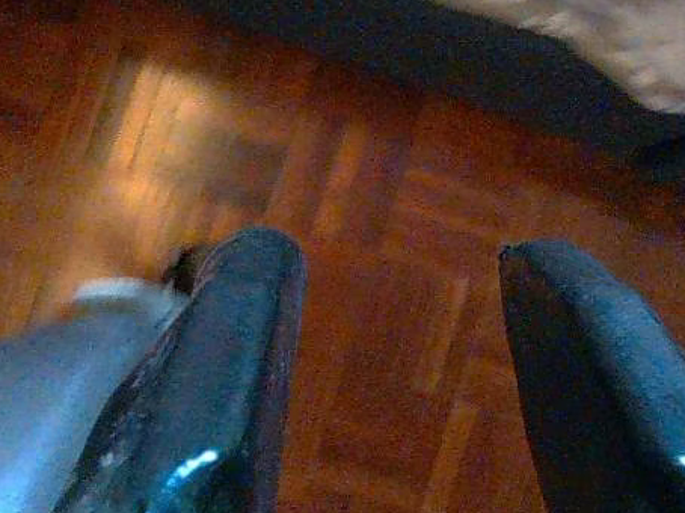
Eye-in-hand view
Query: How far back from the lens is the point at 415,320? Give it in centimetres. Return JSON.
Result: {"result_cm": 67.8}
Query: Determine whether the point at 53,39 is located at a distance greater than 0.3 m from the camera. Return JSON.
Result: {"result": true}
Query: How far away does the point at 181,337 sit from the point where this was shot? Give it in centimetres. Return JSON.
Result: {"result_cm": 6.7}
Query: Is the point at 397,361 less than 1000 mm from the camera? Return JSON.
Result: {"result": true}
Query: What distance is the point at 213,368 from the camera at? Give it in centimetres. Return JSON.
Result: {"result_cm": 6.3}
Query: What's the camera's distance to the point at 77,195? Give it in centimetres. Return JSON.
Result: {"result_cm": 64.9}
